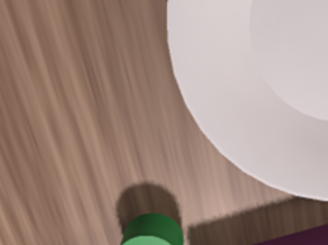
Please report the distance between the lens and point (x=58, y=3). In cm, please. 30.8
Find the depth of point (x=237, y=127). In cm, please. 30.3
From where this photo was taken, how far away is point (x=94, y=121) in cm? 32.9
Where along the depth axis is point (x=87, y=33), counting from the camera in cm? 31.2
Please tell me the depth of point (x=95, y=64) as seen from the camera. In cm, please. 31.7
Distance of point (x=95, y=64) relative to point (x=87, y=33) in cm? 1.8
